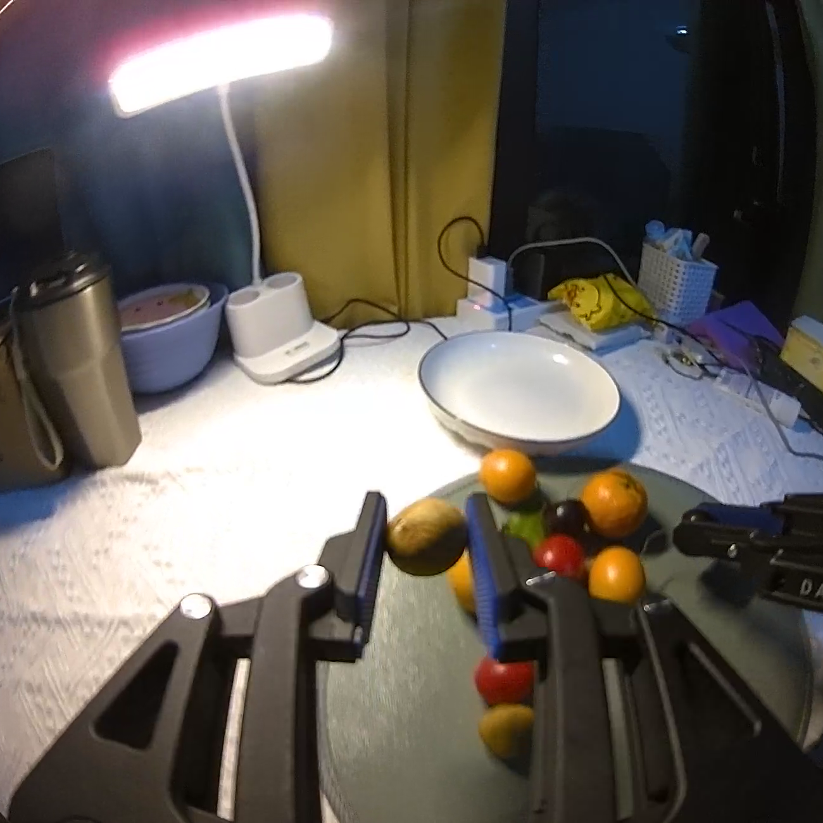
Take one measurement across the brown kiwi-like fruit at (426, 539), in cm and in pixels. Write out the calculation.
True span ≈ 2.3 cm
Opposite edges: (426, 497), (426, 577)
Span in the image = 577 - 497 = 80 px
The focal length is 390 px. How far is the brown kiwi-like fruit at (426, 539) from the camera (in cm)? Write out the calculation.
Depth = focal length · true span / span in the image = 390 · 2.3 / 80 = 11.2 cm
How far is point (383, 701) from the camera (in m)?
0.140
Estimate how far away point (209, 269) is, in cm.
35.4
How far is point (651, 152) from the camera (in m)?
0.530
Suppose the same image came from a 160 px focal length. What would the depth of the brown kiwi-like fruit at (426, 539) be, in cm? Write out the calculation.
Depth = focal length · true span / span in the image = 160 · 2.3 / 80 = 4.6 cm
